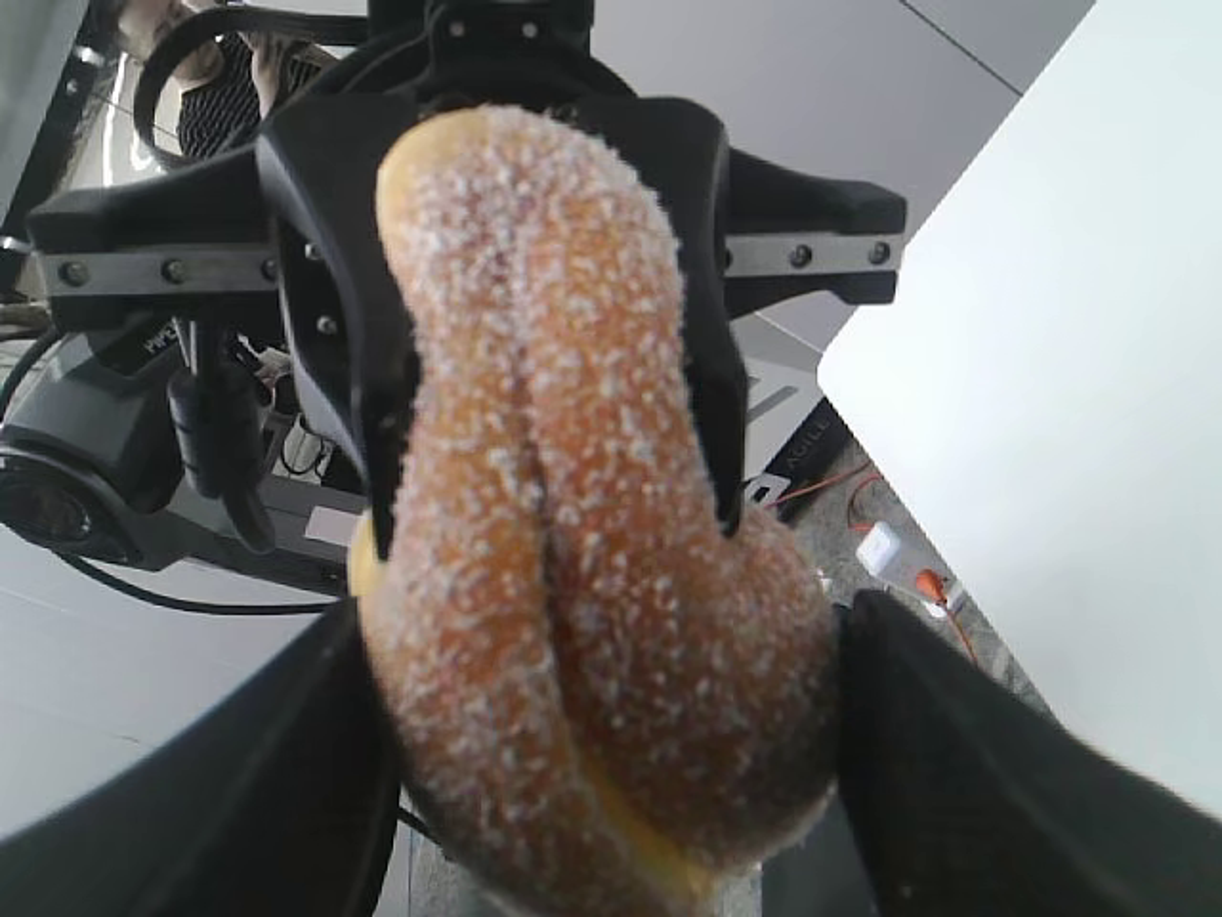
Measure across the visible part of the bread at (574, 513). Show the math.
Physical span ≈ 3.6 cm
Edge pixels: (358, 606), (704, 458)
Span in pixels = √((704 − 358)² + (606 − 458)²) = 376 px
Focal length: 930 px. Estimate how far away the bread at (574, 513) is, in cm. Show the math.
Distance = focal length × physical span ÷ span in pixels = 930 × 3.6 ÷ 376 = 8.9 cm
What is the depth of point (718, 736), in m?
0.086
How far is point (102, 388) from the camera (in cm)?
36.4
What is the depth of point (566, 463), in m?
0.082
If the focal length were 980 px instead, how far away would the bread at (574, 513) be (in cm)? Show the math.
Distance = focal length × physical span ÷ span in pixels = 980 × 3.6 ÷ 376 = 9.4 cm
